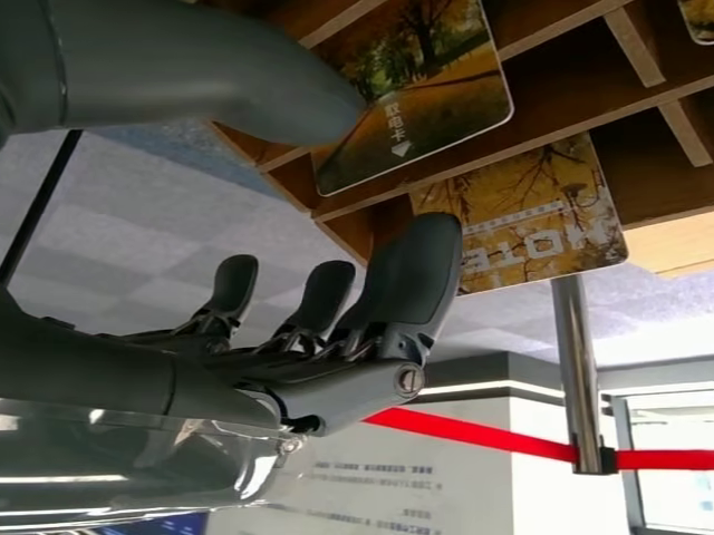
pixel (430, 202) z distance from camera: 22cm
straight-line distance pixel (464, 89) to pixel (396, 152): 3cm
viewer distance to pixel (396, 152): 16cm
